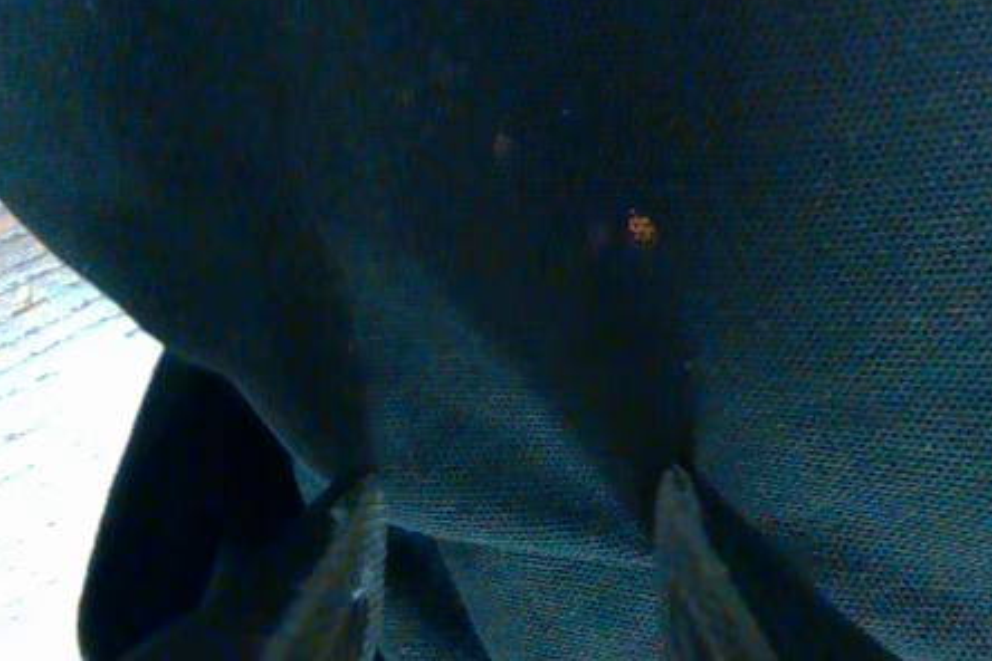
Along the approach axis only, how far from the fingertips to the fabric at x=613, y=168 in mm?
11 millimeters

which way to nudge the arm for the fabric at x=613, y=168, left or right
(A) left (B) right
(B) right

Gripper vs the fabric at x=613, y=168 in the camera picture: move up or move down to point straight at it?
(A) up (B) down
(A) up

